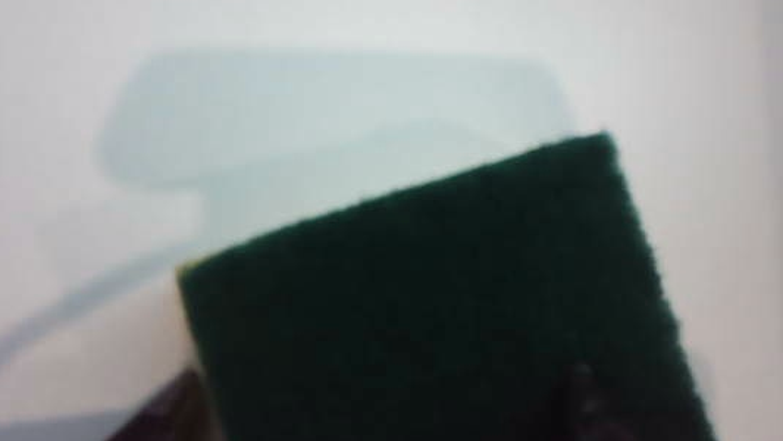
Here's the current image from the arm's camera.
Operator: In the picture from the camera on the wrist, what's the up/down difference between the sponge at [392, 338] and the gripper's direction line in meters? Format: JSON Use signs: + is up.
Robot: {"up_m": 0.013}
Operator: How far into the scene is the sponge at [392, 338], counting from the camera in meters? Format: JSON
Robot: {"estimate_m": 0.087}
